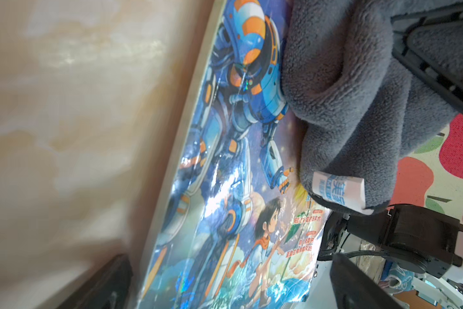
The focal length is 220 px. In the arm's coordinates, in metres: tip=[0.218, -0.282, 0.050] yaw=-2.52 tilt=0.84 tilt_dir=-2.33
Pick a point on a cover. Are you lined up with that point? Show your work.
Cover: at (227, 184)
Spot straight below the gripper: (200, 238)
Gap right in the picture ~ 0.018 m
Gap up in the picture ~ 0.022 m
Picture right, in the arm's axes = (cos(yaw), sin(yaw)) = (cos(-2.52), sin(-2.52)) = (-0.813, -0.582)
Picture up, in the arm's axes = (-sin(yaw), cos(yaw)) = (0.582, -0.813)
Move = gap right * picture right + gap up * picture up = 0.018 * (-0.813, -0.582) + 0.022 * (0.582, -0.813) = (-0.002, -0.028) m
New position = tip + move = (0.218, -0.282) + (-0.002, -0.028) = (0.216, -0.310) m
Length of the move = sqrt((-0.002)**2 + (-0.028)**2) = 0.028 m
Lined up (within 0.02 m)? 0.028 >= 0.02, so no
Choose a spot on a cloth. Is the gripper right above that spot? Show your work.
Cloth: at (360, 67)
Spot straight below the gripper: (200, 238)
Gap right in the picture ~ 0.074 m
Gap up in the picture ~ 0.076 m
Picture right, in the arm's axes = (cos(yaw), sin(yaw)) = (cos(-2.52), sin(-2.52)) = (-0.813, -0.582)
Picture up, in the arm's axes = (-sin(yaw), cos(yaw)) = (0.582, -0.813)
Move = gap right * picture right + gap up * picture up = 0.074 * (-0.813, -0.582) + 0.076 * (0.582, -0.813) = (-0.016, -0.105) m
New position = tip + move = (0.218, -0.282) + (-0.016, -0.105) = (0.202, -0.387) m
Length of the move = sqrt((-0.016)**2 + (-0.105)**2) = 0.106 m
Lined up (within 0.02 m)? 0.106 >= 0.02, so no
